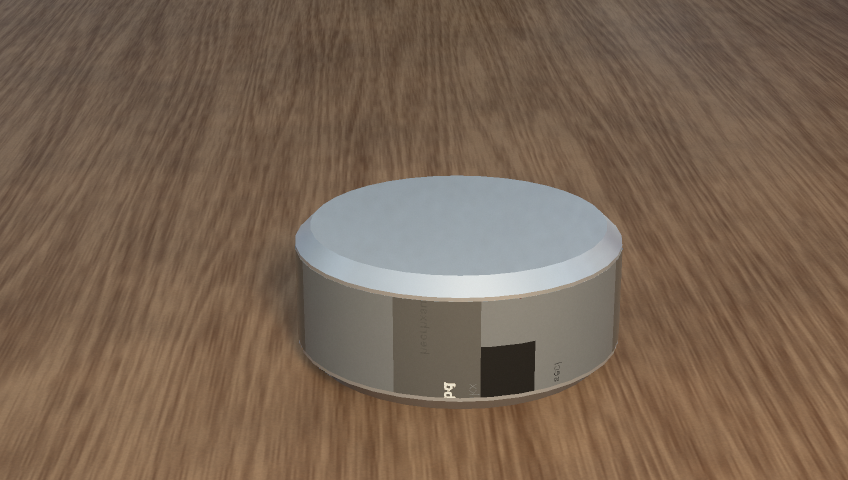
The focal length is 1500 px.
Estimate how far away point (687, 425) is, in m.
0.358
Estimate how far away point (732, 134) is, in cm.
58.8
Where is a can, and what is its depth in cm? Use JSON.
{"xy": [458, 290], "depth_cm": 35.3}
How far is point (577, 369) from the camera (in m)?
0.371
